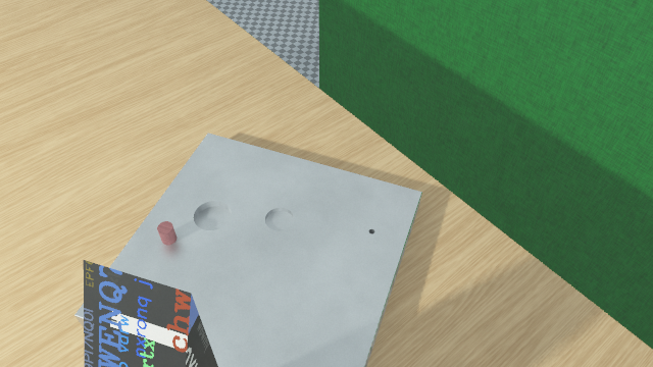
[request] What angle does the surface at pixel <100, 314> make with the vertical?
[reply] ~29°.
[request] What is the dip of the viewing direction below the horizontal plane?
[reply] ~49°.
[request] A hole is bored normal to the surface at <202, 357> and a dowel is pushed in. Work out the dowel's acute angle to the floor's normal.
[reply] ~90°.
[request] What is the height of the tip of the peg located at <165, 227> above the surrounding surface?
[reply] ~1.4 cm.
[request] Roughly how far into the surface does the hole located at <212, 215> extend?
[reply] ~0.7 cm.
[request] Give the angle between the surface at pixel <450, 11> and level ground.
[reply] ~90°.
